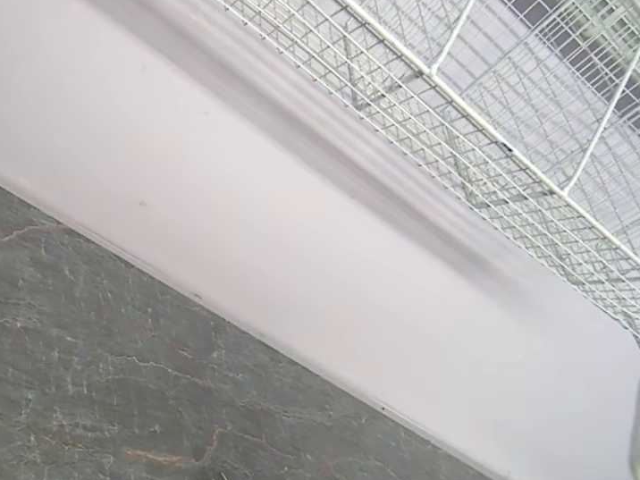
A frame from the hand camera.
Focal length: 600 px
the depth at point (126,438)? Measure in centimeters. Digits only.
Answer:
43.7
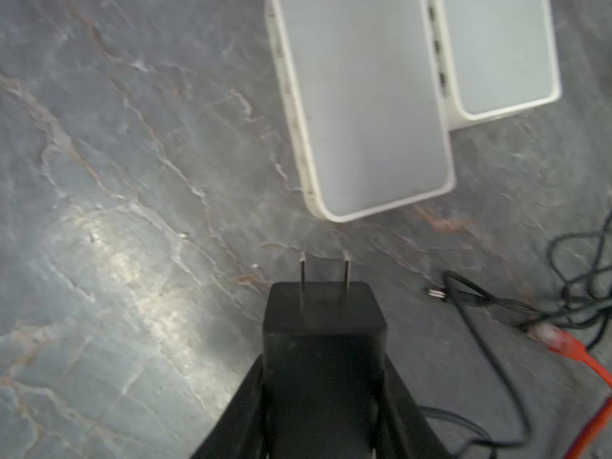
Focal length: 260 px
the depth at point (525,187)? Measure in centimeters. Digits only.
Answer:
15.7
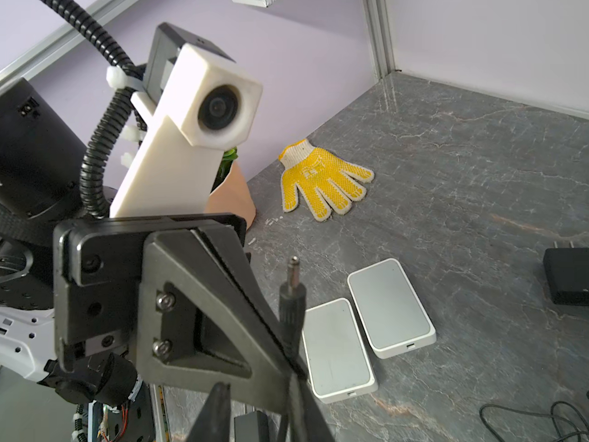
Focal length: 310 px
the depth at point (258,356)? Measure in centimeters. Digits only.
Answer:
10.7
